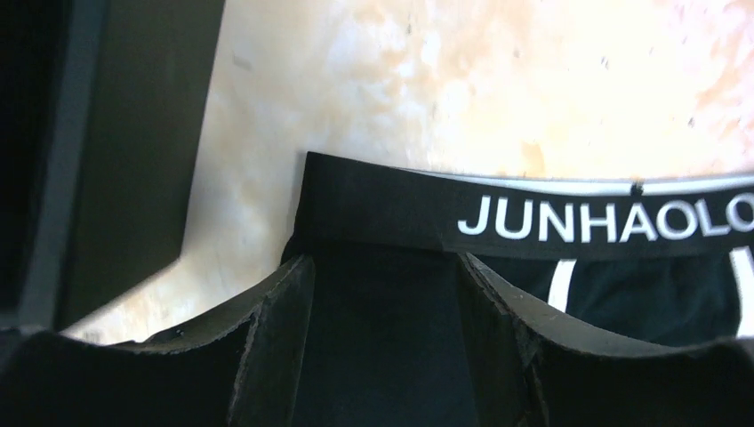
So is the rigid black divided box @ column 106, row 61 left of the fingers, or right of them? Left.
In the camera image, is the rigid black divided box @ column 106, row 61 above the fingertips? Yes.
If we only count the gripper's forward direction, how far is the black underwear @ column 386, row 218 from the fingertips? 18 millimeters.
